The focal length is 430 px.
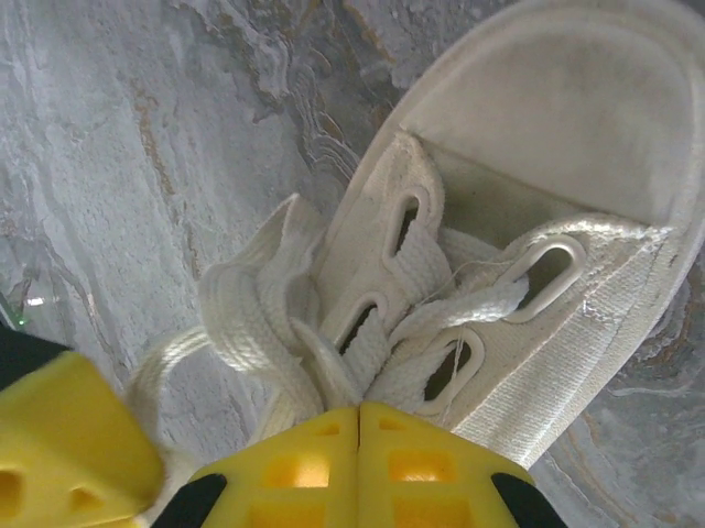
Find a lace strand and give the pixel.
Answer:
(328, 372)

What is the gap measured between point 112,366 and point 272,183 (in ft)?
0.57

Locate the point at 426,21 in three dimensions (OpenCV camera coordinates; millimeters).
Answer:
(27, -90, 159)

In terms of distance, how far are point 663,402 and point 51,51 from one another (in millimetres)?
375

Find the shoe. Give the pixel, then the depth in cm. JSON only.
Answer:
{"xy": [551, 209], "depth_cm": 9.8}

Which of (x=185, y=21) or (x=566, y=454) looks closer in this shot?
(x=566, y=454)

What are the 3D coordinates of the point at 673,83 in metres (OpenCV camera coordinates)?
(0.064, -0.036, 0.085)

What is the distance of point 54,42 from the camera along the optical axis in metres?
0.28

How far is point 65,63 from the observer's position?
271mm

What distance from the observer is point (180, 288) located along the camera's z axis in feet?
0.78

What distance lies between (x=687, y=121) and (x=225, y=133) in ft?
0.61

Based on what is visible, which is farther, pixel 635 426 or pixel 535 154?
pixel 635 426

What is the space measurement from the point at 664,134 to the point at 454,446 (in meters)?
0.07

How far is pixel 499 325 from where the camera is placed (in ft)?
0.33

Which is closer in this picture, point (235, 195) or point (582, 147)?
point (582, 147)

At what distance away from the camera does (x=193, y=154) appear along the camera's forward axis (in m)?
0.22

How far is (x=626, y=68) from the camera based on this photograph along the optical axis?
8.8 centimetres

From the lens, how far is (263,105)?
0.20m

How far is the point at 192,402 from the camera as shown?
0.791ft
